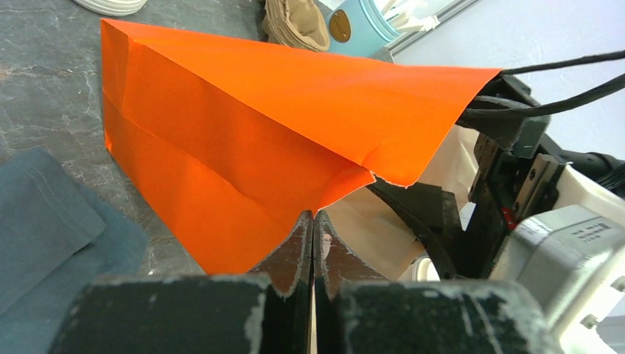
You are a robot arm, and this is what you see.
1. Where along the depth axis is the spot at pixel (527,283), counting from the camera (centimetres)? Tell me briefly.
It's 11.2 centimeters away.
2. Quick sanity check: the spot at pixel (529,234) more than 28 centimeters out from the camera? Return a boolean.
False
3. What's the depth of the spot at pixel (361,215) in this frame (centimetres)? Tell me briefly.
The camera is 25.4 centimeters from the spot at pixel (361,215).
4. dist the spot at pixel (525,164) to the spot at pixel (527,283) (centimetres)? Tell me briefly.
Best guess: 9.4 centimeters.
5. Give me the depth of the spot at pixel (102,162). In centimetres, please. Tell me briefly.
Approximately 28.6 centimeters.
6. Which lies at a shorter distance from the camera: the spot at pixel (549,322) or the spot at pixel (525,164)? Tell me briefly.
Should be the spot at pixel (549,322).
